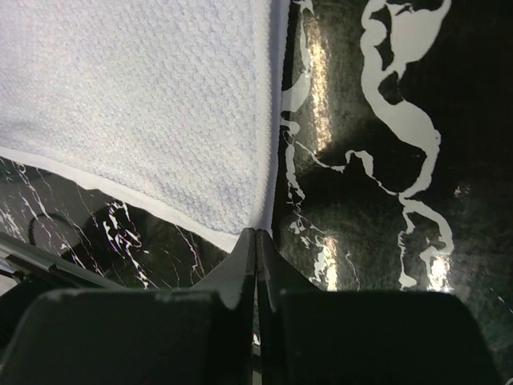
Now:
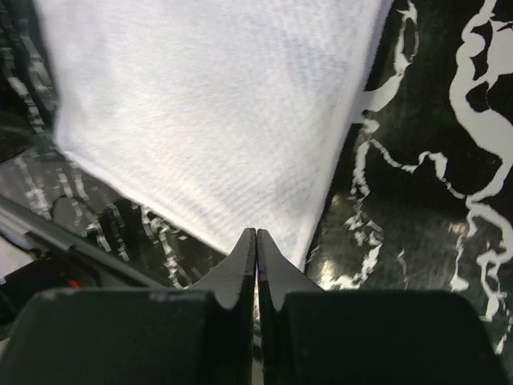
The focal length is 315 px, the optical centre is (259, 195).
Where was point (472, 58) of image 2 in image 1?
[377, 47]
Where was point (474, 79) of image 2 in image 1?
[383, 69]
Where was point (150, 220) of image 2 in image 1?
[113, 238]
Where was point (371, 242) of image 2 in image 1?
[317, 245]
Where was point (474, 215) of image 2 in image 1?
[409, 211]
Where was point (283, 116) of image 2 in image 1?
[204, 125]
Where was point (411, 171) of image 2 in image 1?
[341, 170]
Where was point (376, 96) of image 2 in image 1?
[291, 95]
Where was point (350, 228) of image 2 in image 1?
[295, 232]
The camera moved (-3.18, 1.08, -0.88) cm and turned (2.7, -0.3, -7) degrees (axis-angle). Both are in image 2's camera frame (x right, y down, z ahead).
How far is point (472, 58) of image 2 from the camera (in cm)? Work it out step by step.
Same point in image 1: (377, 47)
Lens distortion: small
With the camera's turn undone = (377, 47) rotated by (-2.7, 0.3, 7) degrees = (393, 80)
Parallax in x = 393 - 472 = -79 px
Pixels from centre = 393 - 259 = 134 px
Depth = (focal length * move right - pixels from centre * move ahead) / parallax = (315 * (-3.18) - 134 * (-0.88)) / (-79) = (-1001.7 - (-117.92)) / (-79) = -883.78 / (-79) = 11.2 cm
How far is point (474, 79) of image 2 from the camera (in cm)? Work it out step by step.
Same point in image 1: (383, 69)
Lens distortion: small
With the camera's turn undone = (383, 69) rotated by (-2.7, 0.3, 7) degrees = (396, 101)
Parallax in x = 396 - 474 = -78 px
Pixels from centre = 396 - 259 = 137 px
Depth = (focal length * move right - pixels from centre * move ahead) / parallax = (315 * (-3.18) - 137 * (-0.88)) / (-78) = (-1001.7 - (-120.56)) / (-78) = -881.14 / (-78) = 11.3 cm
